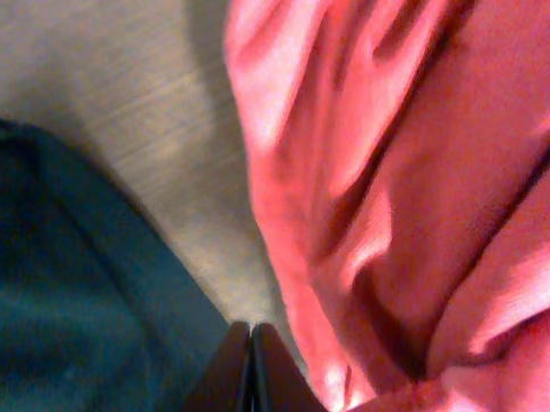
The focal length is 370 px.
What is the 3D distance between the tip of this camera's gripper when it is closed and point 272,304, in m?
0.048

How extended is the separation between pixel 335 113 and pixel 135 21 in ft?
0.261

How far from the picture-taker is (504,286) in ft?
0.234

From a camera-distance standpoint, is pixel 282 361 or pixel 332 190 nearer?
pixel 282 361

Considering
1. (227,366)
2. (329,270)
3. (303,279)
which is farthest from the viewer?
(303,279)

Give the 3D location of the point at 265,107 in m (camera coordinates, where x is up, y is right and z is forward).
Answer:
(0.028, -0.003, 0.106)

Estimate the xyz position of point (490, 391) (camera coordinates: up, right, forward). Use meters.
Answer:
(-0.036, 0.041, 0.073)

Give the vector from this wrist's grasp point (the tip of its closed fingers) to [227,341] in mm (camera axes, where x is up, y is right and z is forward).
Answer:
(6, -4, -16)

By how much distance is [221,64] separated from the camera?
12.7 cm

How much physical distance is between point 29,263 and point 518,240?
0.149 m

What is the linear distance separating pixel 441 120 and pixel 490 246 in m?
0.028

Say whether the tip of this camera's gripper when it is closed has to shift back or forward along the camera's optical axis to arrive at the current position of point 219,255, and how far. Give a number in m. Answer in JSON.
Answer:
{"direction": "forward", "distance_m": 0.044}

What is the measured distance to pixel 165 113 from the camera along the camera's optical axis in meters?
0.129

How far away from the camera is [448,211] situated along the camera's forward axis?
0.079 metres

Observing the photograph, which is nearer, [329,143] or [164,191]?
[329,143]

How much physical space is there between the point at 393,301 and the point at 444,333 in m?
0.013

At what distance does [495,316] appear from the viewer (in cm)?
7.2

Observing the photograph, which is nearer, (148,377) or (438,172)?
(438,172)

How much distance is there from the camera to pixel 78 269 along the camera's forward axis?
133 millimetres

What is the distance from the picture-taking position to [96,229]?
0.133 metres

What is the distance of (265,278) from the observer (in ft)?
0.462

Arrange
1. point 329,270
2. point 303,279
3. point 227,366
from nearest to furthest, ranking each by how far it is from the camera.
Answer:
point 227,366 < point 329,270 < point 303,279

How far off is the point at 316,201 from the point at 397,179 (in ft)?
0.071

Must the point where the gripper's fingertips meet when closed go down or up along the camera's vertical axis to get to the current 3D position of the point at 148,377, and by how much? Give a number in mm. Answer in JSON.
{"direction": "down", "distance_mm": 33}

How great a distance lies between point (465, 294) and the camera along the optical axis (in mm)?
76

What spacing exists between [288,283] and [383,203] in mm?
52

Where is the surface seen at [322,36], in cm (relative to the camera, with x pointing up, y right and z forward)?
(4.6, 1.3, 10.0)
